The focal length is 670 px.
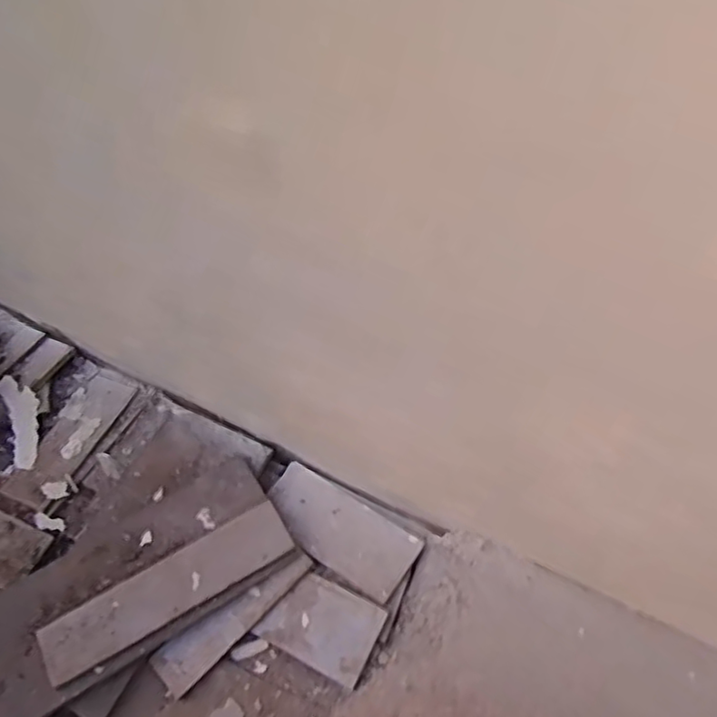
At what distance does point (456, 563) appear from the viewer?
30.30 inches

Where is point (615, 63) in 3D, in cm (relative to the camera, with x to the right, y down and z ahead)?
(18.1, -20.7, 46.8)

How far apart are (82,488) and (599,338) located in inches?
25.96

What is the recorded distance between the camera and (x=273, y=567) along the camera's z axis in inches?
29.83

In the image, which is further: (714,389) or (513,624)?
(513,624)

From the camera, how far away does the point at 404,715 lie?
0.68 m

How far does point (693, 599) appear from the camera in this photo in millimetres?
657

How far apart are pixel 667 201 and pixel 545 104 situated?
4.69 inches

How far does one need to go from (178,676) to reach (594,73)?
710 millimetres

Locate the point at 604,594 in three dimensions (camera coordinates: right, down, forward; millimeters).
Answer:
(270, 260, 735)

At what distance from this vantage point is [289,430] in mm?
822

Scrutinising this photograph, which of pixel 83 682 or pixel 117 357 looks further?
pixel 117 357

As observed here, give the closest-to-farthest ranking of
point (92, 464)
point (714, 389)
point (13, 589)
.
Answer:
point (714, 389)
point (13, 589)
point (92, 464)

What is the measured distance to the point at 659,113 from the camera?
1.574ft

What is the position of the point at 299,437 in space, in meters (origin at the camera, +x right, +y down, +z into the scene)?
(-0.072, 0.097, 0.822)

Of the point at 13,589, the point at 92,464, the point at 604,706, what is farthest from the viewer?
the point at 92,464

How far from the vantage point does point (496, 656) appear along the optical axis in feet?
2.29

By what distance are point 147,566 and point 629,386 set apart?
556mm

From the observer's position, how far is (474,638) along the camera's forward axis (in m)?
0.71

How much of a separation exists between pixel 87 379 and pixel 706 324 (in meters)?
0.81

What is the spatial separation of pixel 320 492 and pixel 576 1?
1.956ft

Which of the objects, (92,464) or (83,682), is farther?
(92,464)

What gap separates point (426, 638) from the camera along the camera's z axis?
2.377ft
